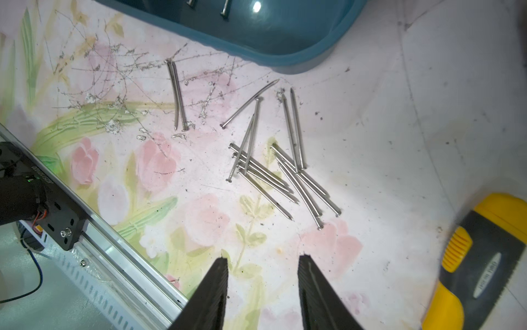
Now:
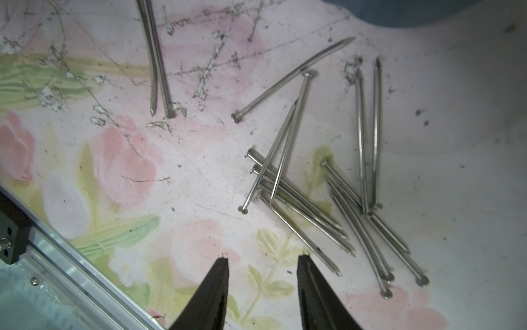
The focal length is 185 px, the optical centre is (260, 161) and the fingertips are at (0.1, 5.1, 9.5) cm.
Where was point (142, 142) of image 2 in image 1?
[168, 147]
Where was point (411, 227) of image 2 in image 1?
[327, 180]
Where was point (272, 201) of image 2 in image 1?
[246, 174]
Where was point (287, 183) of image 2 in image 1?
[253, 162]
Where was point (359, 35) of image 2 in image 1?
[281, 78]
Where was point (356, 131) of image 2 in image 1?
[287, 126]
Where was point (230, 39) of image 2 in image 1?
[218, 85]
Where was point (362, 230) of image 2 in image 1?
[300, 186]
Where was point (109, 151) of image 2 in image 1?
[146, 155]
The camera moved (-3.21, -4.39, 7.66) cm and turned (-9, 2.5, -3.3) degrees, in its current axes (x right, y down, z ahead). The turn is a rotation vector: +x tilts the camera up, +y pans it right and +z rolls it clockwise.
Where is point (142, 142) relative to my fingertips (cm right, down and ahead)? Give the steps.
In image 1: (168, 147)
Lens distortion: small
With the camera's turn undone = (168, 147) rotated by (9, -2.5, 3.3) degrees = (157, 111)
Parallax in y = 111 - 142 = -31 px
Pixels from centre = 111 - 161 = -50 px
Depth = (focal length * move down - pixels from centre * move ahead) / parallax = (185 * (-4.39) - (-50) * 7.66) / (-31) = (-812.15 - (-383)) / (-31) = -429.15 / (-31) = 13.8 cm
Right of the camera: about -8.9 cm
Down from the camera: about -1.3 cm
From the fingertips = (right, down, depth) - fingertips = (-8.9, -1.3, 13.8) - (0.1, 5.1, 9.5) = (-9.0, -6.4, 4.3) cm
Between the fingers? no
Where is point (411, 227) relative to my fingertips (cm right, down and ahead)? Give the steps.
In image 1: (327, 180)
Lens distortion: small
With the camera's turn undone = (327, 180) rotated by (9, -2.5, 3.3) degrees = (317, 154)
Parallax in x = 317 - 411 = -94 px
Pixels from centre = 317 - 260 = 57 px
Depth = (focal length * move right - pixels from centre * move ahead) / parallax = (185 * (-3.21) - 57 * 7.66) / (-94) = (-593.85 - 436.62) / (-94) = -1030.47 / (-94) = 11.0 cm
Right of the camera: about 9.0 cm
Down from the camera: about 3.7 cm
From the fingertips = (right, down, depth) - fingertips = (9.0, 3.7, 11.0) - (0.1, 5.1, 9.5) = (8.9, -1.4, 1.5) cm
Between the fingers? no
